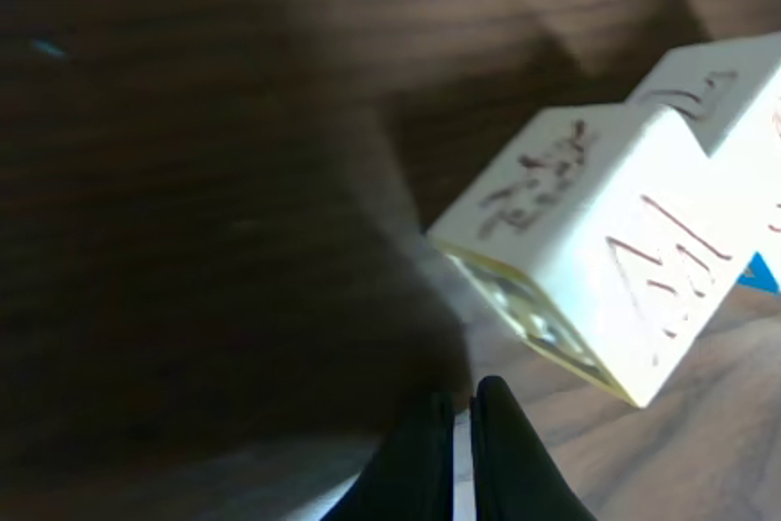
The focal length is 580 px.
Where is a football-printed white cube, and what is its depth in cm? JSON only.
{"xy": [599, 231], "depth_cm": 7.3}
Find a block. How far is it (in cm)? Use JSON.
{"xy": [751, 90], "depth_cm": 8.7}
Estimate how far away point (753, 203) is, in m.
0.09
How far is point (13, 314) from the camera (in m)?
0.07
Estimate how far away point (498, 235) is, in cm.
7.9
